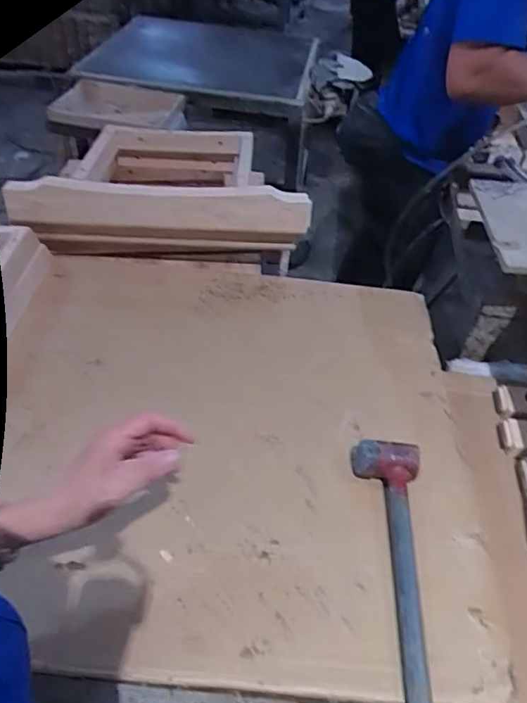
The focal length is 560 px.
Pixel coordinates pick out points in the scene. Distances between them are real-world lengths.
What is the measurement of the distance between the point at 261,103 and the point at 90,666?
1.751 metres

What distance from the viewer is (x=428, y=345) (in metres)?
0.848

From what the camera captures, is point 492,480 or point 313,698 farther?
point 492,480

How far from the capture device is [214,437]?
70.2 cm

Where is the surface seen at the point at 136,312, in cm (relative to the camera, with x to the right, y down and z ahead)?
(-20.2, -6.1, 89.7)

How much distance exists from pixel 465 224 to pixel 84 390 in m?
0.797

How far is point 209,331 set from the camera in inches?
33.60

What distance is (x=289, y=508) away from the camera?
24.82 inches

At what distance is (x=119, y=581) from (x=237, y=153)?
0.834 m

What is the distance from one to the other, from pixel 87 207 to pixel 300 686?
752 mm

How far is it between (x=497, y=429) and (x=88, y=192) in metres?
0.741

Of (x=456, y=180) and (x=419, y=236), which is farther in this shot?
(x=419, y=236)

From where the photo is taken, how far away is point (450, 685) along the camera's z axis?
1.642ft

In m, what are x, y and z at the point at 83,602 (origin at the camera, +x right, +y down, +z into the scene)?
(-0.178, 0.247, 0.551)

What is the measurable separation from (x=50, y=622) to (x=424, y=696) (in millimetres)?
351

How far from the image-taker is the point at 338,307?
2.953 ft

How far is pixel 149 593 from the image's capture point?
562mm

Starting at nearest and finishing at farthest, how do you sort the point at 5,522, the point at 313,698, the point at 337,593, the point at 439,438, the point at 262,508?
the point at 5,522 < the point at 313,698 < the point at 337,593 < the point at 262,508 < the point at 439,438

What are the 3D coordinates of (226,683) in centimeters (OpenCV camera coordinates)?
(-3.4, 30.0, 50.0)

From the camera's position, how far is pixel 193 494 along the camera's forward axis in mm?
644

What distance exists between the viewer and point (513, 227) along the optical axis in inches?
35.12

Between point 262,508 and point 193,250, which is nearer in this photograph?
point 262,508

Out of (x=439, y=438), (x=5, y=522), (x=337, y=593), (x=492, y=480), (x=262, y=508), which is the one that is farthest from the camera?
(x=492, y=480)
